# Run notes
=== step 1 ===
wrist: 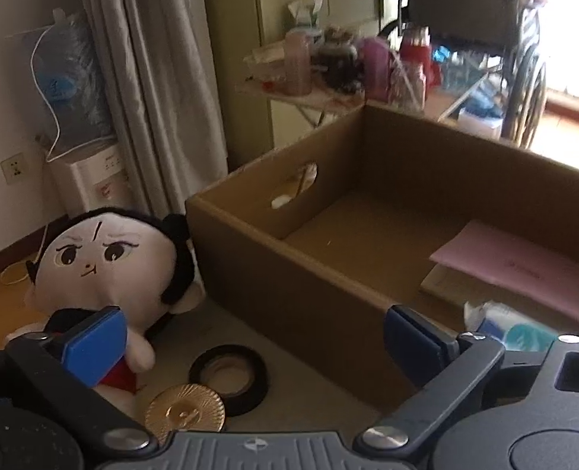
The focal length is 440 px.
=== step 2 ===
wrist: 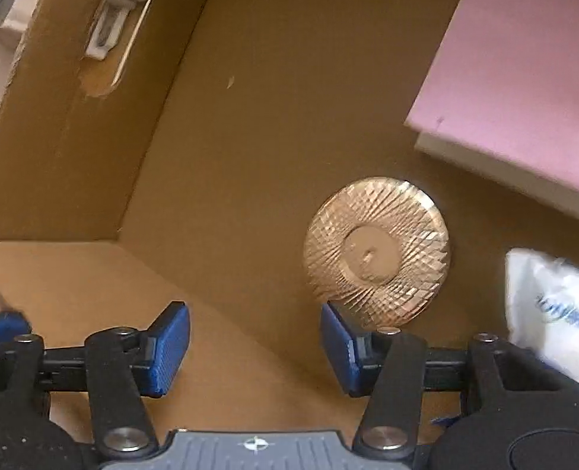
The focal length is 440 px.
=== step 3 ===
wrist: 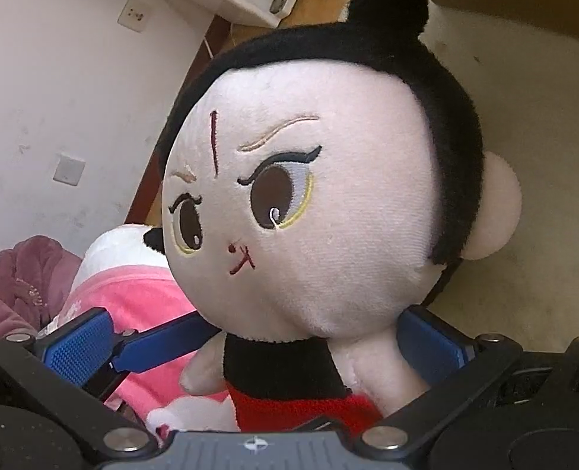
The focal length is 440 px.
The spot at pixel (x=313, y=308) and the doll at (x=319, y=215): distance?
0.029 metres

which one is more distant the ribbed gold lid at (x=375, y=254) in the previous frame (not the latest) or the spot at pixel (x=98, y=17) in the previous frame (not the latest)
The spot at pixel (x=98, y=17) in the previous frame (not the latest)

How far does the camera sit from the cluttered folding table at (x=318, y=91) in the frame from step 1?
1.086 metres

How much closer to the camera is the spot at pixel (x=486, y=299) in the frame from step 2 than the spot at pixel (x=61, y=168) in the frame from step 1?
0.995 metres

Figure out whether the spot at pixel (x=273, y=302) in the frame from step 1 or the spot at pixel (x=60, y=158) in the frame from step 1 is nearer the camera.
The spot at pixel (x=273, y=302) in the frame from step 1

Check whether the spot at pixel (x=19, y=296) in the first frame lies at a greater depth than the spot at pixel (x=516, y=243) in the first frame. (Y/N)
Y

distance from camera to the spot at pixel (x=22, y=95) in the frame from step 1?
1.143 metres

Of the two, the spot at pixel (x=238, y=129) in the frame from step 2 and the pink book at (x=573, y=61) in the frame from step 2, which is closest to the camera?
The pink book at (x=573, y=61) in the frame from step 2

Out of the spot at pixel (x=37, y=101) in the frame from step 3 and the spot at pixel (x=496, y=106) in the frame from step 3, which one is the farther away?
The spot at pixel (x=37, y=101) in the frame from step 3

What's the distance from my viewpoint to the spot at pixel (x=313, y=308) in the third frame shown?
0.132 metres

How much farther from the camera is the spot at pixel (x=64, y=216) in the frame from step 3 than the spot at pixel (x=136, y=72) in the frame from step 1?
0.204 metres

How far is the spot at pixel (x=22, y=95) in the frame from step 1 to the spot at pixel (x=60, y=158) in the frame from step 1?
0.264 metres

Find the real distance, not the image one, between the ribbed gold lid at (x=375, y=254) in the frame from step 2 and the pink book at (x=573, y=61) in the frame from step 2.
0.115 metres

